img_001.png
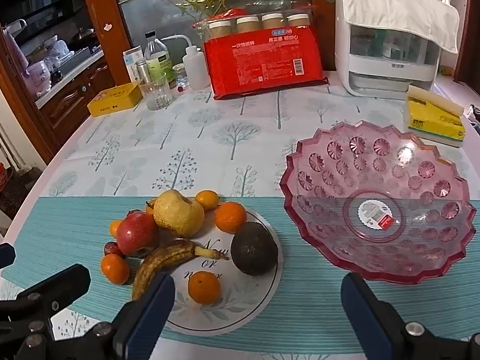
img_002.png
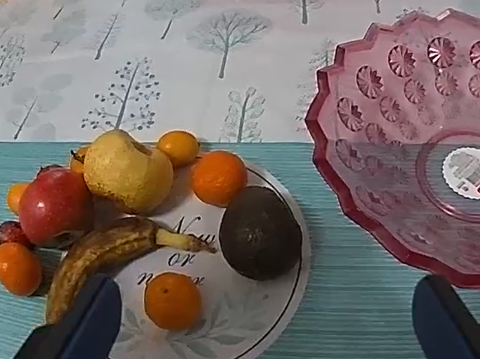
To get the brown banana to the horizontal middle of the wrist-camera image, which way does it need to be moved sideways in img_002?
Right
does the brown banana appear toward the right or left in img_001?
Left
